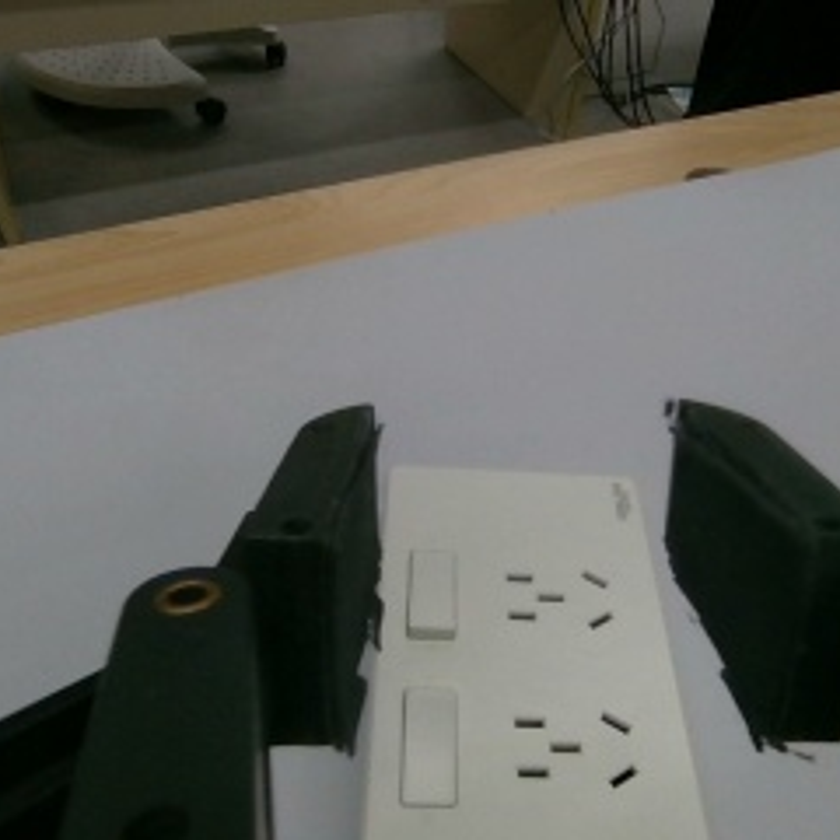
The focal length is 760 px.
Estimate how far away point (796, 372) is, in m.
0.344
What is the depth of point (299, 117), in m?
1.791
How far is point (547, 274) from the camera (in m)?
0.378
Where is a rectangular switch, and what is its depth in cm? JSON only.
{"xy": [432, 565], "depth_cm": 22.8}
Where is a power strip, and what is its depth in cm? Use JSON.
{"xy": [530, 743], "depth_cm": 19.5}
